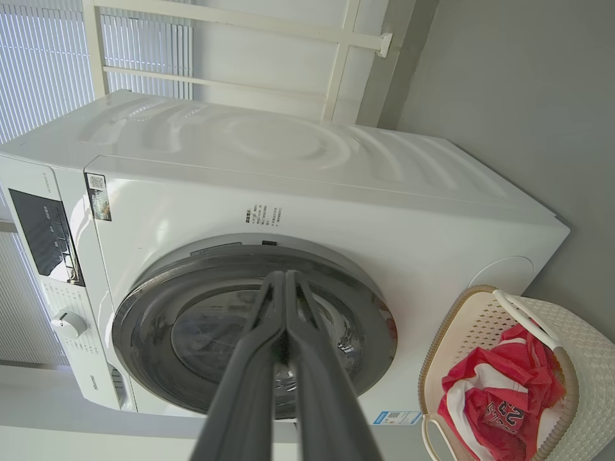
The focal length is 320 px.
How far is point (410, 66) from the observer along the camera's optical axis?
112.3 cm

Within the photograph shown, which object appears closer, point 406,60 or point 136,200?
point 136,200

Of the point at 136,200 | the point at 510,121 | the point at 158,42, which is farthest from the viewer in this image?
the point at 158,42

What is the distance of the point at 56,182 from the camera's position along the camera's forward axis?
15.01 inches

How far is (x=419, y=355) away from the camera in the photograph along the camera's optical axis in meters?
0.60

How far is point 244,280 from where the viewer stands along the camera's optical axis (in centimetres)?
44.1

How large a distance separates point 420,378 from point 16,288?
1871 millimetres

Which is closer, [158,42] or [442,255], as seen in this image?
[442,255]

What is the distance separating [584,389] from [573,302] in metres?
0.21

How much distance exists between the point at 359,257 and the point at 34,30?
1.37m

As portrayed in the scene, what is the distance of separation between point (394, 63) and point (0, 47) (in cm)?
137.6

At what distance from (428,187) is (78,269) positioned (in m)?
0.57

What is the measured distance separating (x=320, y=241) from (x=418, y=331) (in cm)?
26.8

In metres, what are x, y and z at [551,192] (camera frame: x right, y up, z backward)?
(0.412, 0.063, -0.575)

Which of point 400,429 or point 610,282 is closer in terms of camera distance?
point 610,282

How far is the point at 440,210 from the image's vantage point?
18.72 inches

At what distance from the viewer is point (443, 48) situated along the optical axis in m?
0.97

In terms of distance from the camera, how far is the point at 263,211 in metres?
0.42

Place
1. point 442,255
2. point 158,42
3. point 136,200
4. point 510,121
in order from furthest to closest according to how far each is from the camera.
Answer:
point 158,42 → point 510,121 → point 442,255 → point 136,200

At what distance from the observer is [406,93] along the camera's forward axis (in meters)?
1.16

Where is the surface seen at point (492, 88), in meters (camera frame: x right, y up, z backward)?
(0.403, 0.309, -0.750)

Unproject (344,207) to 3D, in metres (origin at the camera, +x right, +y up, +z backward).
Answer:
(0.048, 0.031, -0.441)

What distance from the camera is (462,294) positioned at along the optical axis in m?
0.53
